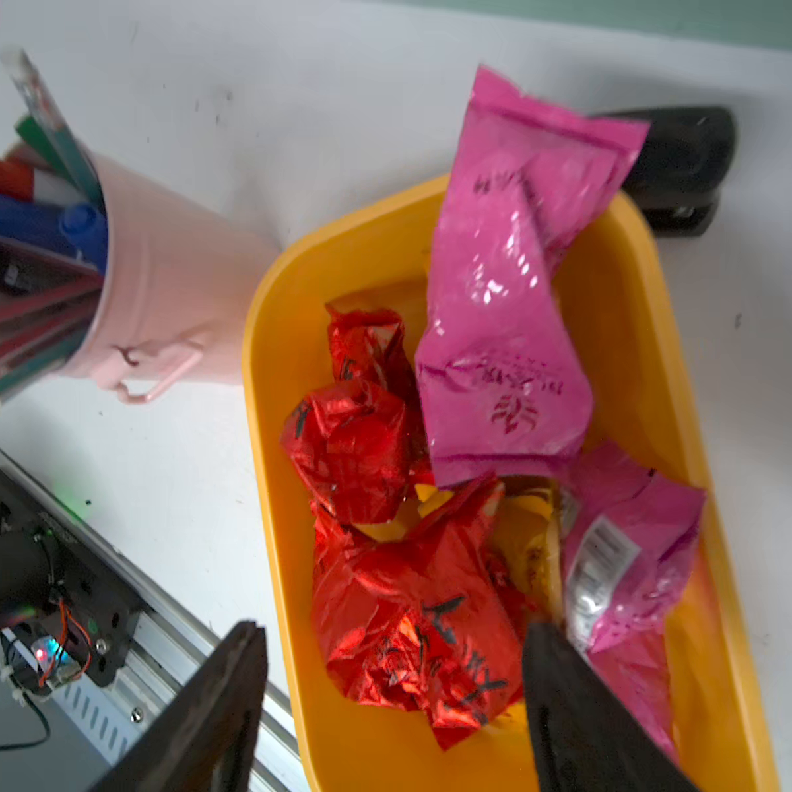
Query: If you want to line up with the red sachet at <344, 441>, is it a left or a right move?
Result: left
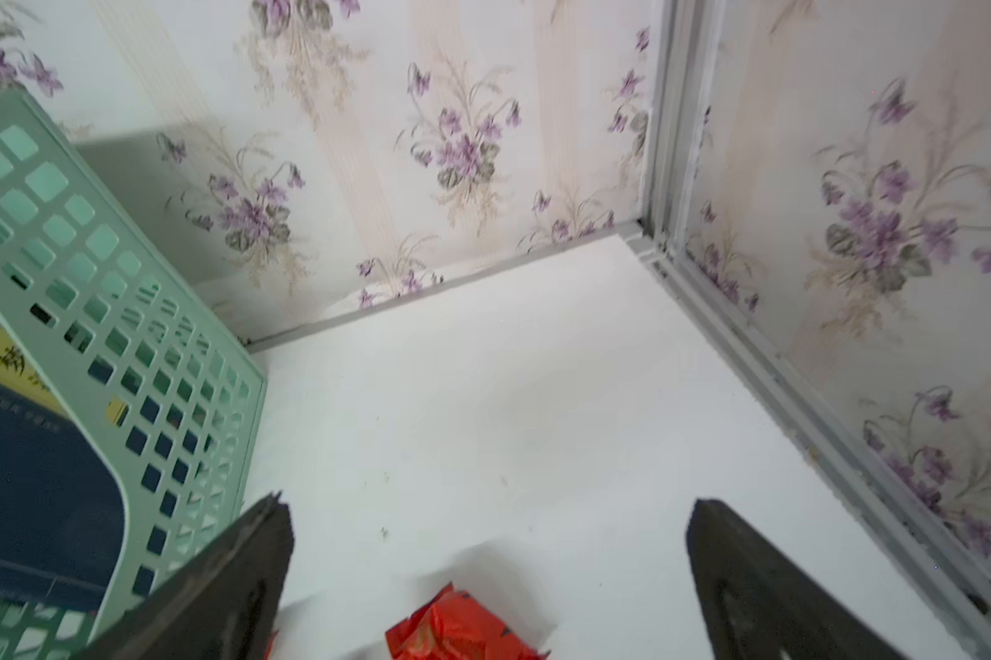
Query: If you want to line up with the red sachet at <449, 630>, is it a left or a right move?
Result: left
